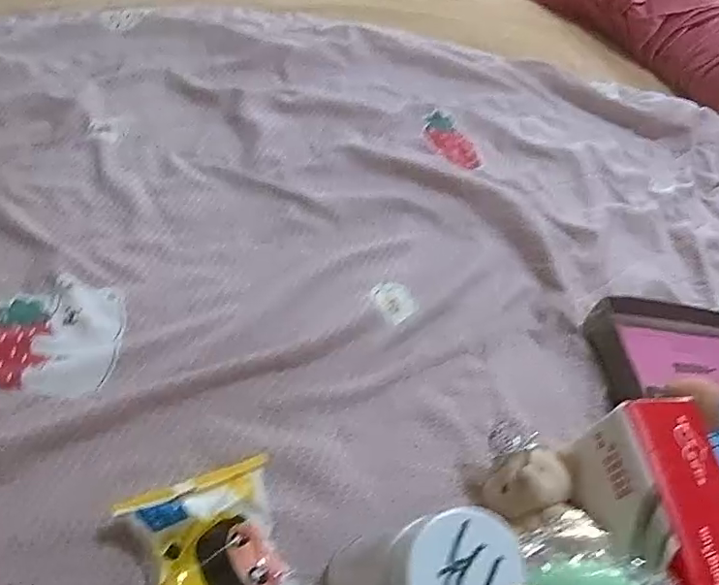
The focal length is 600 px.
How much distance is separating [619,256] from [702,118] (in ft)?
1.405

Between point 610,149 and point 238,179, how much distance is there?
1.484 feet

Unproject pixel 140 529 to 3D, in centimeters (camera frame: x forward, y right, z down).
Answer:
(23.9, -10.0, 10.3)

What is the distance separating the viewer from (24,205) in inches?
14.82

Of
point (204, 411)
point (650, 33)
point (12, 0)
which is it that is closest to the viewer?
point (204, 411)

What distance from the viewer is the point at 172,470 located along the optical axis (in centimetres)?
27.6

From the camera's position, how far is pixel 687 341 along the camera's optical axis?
1.525 ft

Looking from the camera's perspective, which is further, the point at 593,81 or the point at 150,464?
the point at 593,81

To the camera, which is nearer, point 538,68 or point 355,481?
point 355,481

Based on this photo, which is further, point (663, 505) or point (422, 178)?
point (422, 178)

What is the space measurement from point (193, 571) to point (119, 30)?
0.546 meters

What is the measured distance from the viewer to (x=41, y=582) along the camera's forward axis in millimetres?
220

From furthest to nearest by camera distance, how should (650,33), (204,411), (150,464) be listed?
(650,33) > (204,411) > (150,464)

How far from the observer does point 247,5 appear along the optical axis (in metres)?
0.687

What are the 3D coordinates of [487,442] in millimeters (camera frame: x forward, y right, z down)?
(345, 78, 88)

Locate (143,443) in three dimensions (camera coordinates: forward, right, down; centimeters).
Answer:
(27.9, -10.9, 7.3)

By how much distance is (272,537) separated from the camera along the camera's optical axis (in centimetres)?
26.9

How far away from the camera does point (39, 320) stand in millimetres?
316

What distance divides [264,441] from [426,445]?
9.6 cm

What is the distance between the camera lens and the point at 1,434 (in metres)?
0.255

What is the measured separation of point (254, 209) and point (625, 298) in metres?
0.284

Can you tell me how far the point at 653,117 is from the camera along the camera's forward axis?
731 mm

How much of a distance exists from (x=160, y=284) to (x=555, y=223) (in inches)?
13.32
